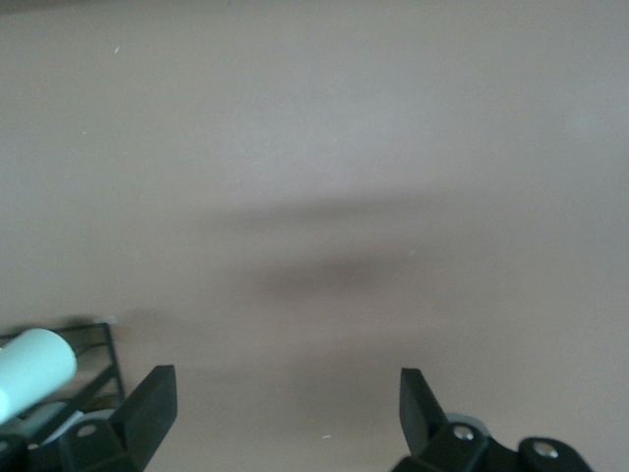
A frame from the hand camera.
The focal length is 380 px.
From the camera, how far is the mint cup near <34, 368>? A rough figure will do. 40 cm
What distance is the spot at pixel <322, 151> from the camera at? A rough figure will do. 48 cm
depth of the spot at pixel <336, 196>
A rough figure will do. 49 cm
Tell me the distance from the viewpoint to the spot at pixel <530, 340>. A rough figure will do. 53 cm
